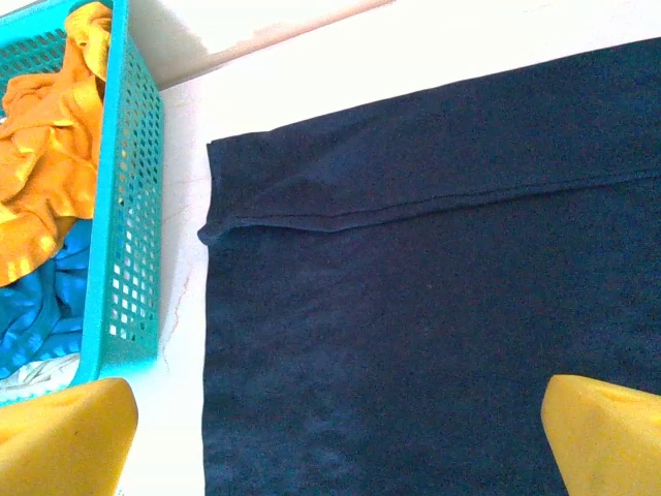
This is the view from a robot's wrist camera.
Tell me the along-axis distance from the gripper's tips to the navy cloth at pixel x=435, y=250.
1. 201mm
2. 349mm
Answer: 1
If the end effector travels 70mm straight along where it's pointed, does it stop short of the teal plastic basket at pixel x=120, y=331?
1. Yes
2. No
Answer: 1
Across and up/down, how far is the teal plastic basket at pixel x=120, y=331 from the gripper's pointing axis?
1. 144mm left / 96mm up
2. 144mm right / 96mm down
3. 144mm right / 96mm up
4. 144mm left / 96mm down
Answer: 4
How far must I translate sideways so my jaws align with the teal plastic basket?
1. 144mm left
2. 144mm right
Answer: 1
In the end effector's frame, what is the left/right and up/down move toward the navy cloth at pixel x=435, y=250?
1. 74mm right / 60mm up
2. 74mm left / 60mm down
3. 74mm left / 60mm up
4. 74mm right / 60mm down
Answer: 4
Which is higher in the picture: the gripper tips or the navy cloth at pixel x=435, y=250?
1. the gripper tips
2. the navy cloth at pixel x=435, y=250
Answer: 2
